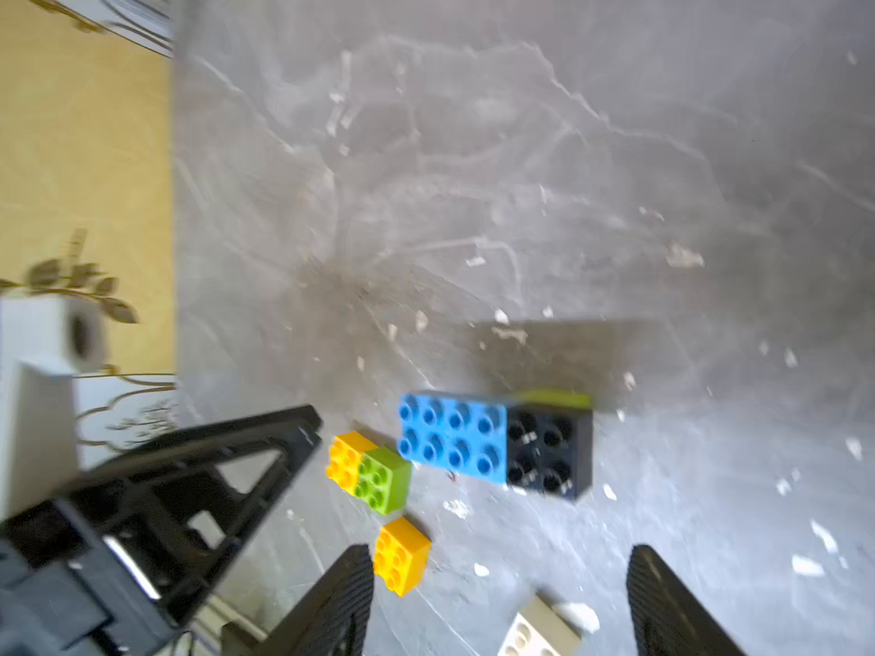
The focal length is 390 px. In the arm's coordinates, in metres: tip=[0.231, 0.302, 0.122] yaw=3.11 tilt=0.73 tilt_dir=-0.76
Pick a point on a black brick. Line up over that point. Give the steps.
Black brick: pixel (549, 454)
Where the gripper would land: (592, 482)
Offset right in the image ≈ -0.013 m
Offset up in the image ≈ 0.011 m
Image right, in the arm's axes = (cos(yaw), sin(yaw)) = (cos(3.11), sin(3.11)) = (-1.000, 0.032)
Image up, in the arm's axes = (-sin(yaw), cos(yaw)) = (-0.032, -1.000)
Move = offset right × image right + offset up × image up = -0.013 × (-1.000, 0.032) + 0.011 × (-0.032, -1.000) = (0.013, -0.011) m
Target = tip + move = (0.231, 0.302) + (0.013, -0.011) = (0.244, 0.291) m
Distance to move = √(0.013² + (-0.011)²) = 0.017 m
Lined up before the move (within 0.02 m)? 0.017 < 0.02, so yes
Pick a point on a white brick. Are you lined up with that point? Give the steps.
White brick: pixel (537, 648)
Where the gripper would land: (592, 482)
Offset right in the image ≈ -0.038 m
Offset up in the image ≈ -0.094 m
Image right, in the arm's axes = (cos(yaw), sin(yaw)) = (cos(3.11), sin(3.11)) = (-1.000, 0.032)
Image up, in the arm's axes = (-sin(yaw), cos(yaw)) = (-0.032, -1.000)
Move = offset right × image right + offset up × image up = -0.038 × (-1.000, 0.032) + (-0.094) × (-0.032, -1.000) = (0.041, 0.093) m
Target = tip + move = (0.231, 0.302) + (0.041, 0.093) = (0.272, 0.395) m
Distance to move = √(0.041² + 0.093²) = 0.102 m
Lined up (within 0.02 m)? 0.102 ≥ 0.02, so no
